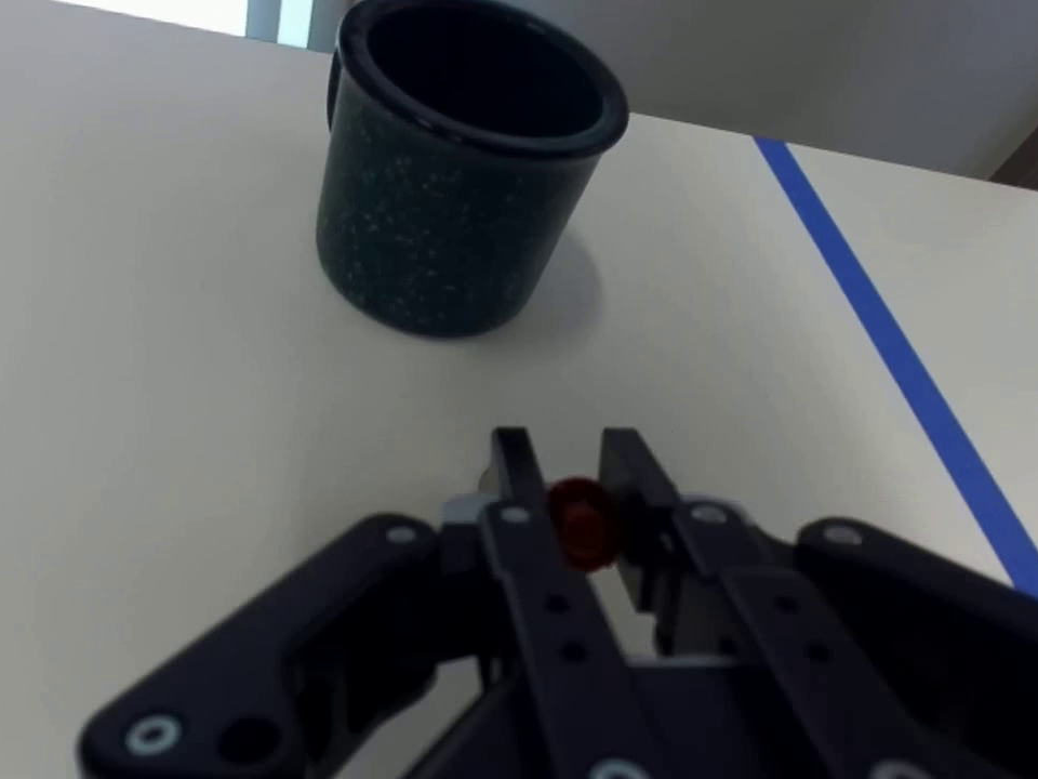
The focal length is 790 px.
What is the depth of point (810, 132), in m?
1.303
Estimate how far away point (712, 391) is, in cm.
32.9
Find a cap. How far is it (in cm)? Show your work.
Pixel: (585, 526)
Edges: (574, 477), (604, 567)
Size in pixels = sqrt((604 - 574)**2 + (567 - 477)**2) = 95 px
True size ~ 1.8 cm
Distance = focal length * true size / size in pixels = 790 * 1.8 / 95 = 15.0 cm
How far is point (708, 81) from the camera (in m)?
1.213
